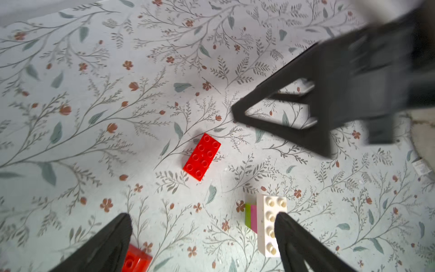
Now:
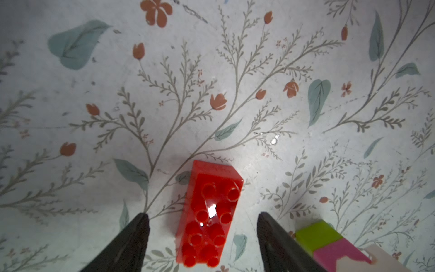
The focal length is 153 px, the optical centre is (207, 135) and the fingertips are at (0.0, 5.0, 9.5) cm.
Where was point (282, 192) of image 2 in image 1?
[240, 171]
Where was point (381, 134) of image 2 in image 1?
[295, 163]
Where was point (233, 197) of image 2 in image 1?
[216, 151]
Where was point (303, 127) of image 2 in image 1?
[252, 142]
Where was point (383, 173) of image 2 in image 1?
[300, 189]
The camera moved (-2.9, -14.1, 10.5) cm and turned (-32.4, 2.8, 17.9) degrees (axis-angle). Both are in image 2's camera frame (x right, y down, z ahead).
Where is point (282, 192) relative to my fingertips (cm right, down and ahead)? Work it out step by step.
Same point in image 1: (240, 171)
Lens distortion: small
Corrected for the turn = (240, 171) rotated by (32.4, -2.8, -17.9) degrees = (229, 72)
Shift in y = 72 − 192 = -120 px
Pixels from centre = 72 − 135 = -63 px
Depth = (focal length × move down − pixels from centre × move ahead) ÷ shift = (153 × (-14.1) − (-63) × 10.5) ÷ (-120) = (-2157.3 − (-661.5)) ÷ (-120) = -1495.8 ÷ (-120) = 12.5 cm
Right of the camera ≈ 6.2 cm
Down from the camera ≈ 4.4 cm
Offset = (right, down, depth) − fingertips = (6.2, 4.4, 12.5) − (0.0, 5.0, 9.5) = (6.2, -0.6, 3.0) cm
Between the fingers? no
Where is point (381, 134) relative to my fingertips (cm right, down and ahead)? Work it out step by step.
Same point in image 1: (295, 163)
Lens distortion: small
Corrected for the turn = (295, 163) rotated by (32.4, -2.8, -17.9) degrees = (285, 44)
Shift in x = 285 − 381 = -96 px
Pixels from centre = 285 − 207 = 78 px
Depth = (focal length × move right − pixels from centre × move ahead) ÷ shift = (153 × (-2.9) − 78 × 10.5) ÷ (-96) = (-443.7 − 819) ÷ (-96) = -1262.7 ÷ (-96) = 13.2 cm
Right of the camera = (x − centre x) × depth ÷ focal length = (381 − 207) × 13.2 ÷ 153 = 15.0 cm
Down from the camera = (y − centre y) × depth ÷ focal length = (134 − 135) × 13.2 ÷ 153 = -0.1 cm
Offset = (right, down, depth) − fingertips = (15.0, -0.1, 13.2) − (0.0, 5.0, 9.5) = (15.0, -5.1, 3.7) cm
Between the fingers? no
